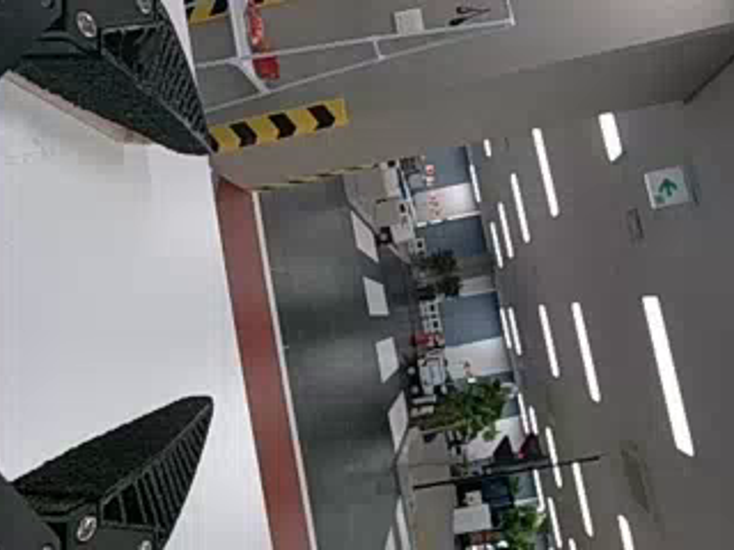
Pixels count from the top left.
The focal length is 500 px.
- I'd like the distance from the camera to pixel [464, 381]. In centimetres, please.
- 933.3 cm, roughly.
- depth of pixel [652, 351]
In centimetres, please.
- Pixel [652, 351] sits about 406.8 cm away.
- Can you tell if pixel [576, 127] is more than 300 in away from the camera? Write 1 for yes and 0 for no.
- 0
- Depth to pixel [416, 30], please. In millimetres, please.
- 2224 mm from the camera.
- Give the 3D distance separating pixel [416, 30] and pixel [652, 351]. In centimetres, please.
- About 338.1 cm, straight-line.
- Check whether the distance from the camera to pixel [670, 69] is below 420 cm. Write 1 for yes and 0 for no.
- 1
